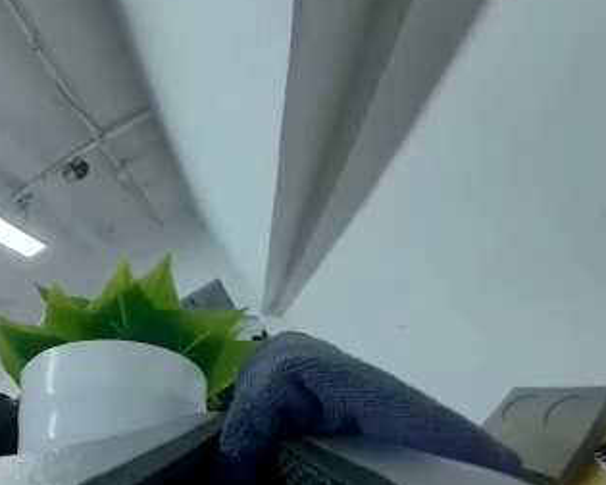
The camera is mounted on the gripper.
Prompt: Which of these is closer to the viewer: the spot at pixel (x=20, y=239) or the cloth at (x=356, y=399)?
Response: cloth at (x=356, y=399)

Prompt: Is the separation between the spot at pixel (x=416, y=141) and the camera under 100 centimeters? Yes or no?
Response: Yes.

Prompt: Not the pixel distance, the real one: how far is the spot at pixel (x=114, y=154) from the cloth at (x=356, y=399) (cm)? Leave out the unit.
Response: 260.4

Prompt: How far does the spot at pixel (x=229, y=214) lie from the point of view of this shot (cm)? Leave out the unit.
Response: 148.8

